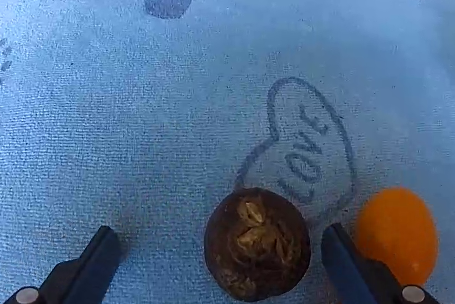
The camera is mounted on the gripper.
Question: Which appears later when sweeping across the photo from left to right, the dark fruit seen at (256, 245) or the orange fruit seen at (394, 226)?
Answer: The orange fruit.

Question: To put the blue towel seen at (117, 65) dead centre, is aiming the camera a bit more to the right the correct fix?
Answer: No.

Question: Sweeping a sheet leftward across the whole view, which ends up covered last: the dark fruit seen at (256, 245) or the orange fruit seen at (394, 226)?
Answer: The dark fruit.

